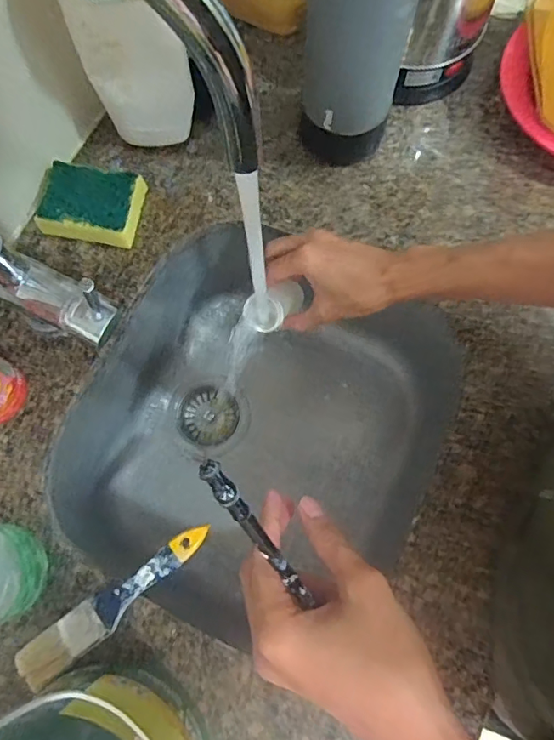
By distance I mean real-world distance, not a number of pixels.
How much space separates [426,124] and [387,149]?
2.31 inches

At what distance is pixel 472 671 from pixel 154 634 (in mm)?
270

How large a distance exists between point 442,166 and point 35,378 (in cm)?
48.4

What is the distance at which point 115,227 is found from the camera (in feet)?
1.679

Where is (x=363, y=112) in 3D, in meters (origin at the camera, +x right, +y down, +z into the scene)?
(0.083, -0.247, 0.486)

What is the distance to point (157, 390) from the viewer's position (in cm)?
70.8

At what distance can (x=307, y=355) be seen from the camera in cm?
72.2

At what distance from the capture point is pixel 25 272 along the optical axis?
0.435 meters

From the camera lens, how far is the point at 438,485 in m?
0.465

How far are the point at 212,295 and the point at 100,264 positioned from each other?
214mm

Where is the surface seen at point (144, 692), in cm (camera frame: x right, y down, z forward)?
(-9.6, 23.5, 36.9)

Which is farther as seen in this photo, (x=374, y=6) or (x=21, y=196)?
(x=21, y=196)

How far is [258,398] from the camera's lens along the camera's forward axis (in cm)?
72.1

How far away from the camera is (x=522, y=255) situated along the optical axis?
15.37 inches

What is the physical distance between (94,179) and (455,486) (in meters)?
0.468

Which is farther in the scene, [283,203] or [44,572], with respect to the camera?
[283,203]

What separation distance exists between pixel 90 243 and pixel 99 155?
0.113 meters

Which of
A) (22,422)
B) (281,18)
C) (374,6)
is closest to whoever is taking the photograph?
(374,6)

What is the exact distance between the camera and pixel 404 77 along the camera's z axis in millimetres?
550

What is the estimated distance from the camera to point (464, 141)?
56.8cm

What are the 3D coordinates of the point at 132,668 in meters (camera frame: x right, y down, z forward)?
(-0.121, 0.249, 0.421)

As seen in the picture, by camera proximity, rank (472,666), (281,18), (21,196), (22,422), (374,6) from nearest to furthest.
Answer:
(374,6) < (472,666) < (22,422) < (21,196) < (281,18)

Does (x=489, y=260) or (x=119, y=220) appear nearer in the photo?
(x=489, y=260)
